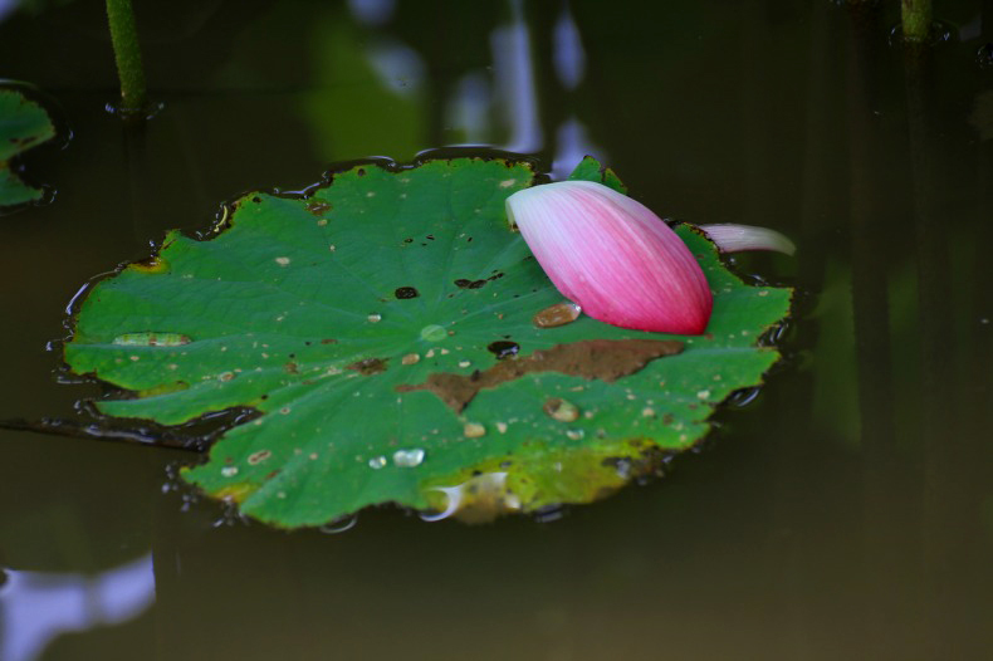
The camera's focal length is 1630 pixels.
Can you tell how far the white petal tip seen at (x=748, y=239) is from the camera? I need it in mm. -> around 765 mm
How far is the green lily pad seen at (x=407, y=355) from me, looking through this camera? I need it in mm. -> around 673 mm
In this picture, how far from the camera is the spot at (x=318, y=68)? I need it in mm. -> around 954 mm
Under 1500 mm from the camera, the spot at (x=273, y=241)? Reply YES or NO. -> YES
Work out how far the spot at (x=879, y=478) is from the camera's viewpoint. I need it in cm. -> around 65.1 cm
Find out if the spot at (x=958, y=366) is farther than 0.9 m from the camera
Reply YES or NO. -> NO
